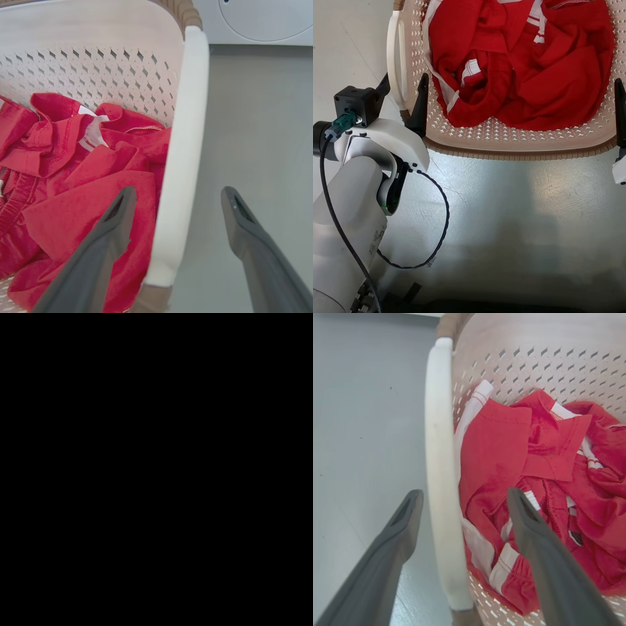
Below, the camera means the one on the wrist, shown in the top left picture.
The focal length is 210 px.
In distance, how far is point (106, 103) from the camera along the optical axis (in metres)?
0.211

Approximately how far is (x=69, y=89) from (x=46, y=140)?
53 mm

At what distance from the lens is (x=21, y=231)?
0.627ft

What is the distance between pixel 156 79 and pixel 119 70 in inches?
1.33

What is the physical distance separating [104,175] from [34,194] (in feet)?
0.269

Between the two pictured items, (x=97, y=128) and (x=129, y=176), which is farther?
(x=97, y=128)

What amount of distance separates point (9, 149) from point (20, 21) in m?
0.110

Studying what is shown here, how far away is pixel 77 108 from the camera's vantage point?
0.736 feet

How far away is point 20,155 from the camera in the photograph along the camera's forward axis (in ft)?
0.686

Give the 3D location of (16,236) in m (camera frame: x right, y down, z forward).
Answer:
(-0.120, 0.069, 0.189)

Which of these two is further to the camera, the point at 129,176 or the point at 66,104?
the point at 66,104

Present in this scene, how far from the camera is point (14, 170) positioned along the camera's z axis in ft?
0.672

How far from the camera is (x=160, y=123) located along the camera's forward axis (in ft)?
0.669

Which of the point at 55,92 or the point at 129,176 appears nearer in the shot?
the point at 129,176

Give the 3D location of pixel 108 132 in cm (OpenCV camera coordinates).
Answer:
(-4.2, -2.1, 19.6)

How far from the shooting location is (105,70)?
19.0cm

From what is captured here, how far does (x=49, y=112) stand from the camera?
0.226 m

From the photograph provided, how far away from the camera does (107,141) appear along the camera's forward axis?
197 millimetres

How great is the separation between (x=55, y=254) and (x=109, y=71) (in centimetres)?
15.4

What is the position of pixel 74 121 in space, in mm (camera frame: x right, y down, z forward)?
(-76, -32, 210)

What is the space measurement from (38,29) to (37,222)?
0.482 feet
